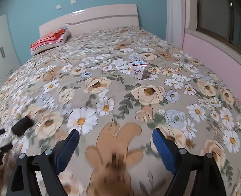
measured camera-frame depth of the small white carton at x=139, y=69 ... 32 centimetres.
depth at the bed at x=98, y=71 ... 39 centimetres.
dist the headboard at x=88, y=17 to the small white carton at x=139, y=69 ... 166 centimetres.
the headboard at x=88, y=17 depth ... 126 centimetres.
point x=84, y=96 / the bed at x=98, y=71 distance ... 14 centimetres.
